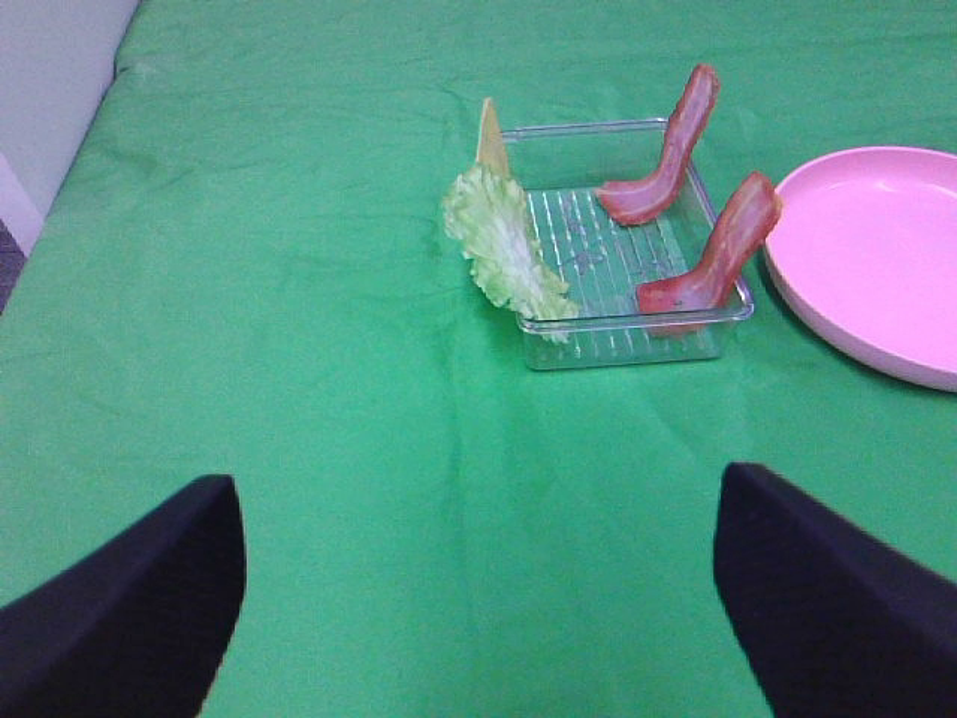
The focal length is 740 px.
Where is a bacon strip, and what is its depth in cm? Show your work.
Position in the image: (633, 202)
Edges: (615, 218), (719, 90)
Size in the image = sqrt((719 - 615)^2 + (218 - 90)^2) = 165 px
True size ≈ 10.9 cm
Distance from the camera = focal length * true size / size in the image = 740 * 10.9 / 165 = 48.9 cm
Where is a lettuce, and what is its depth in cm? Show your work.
Position in the image: (486, 210)
Edges: (467, 173), (535, 319)
Size in the image = sqrt((535 - 467)^2 + (319 - 173)^2) = 161 px
True size ≈ 9.9 cm
Distance from the camera = focal length * true size / size in the image = 740 * 9.9 / 161 = 45.5 cm
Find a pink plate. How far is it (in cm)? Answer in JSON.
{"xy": [862, 246], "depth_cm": 50.7}
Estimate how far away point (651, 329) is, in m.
0.434
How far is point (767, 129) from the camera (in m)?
0.609
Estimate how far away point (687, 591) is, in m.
0.359
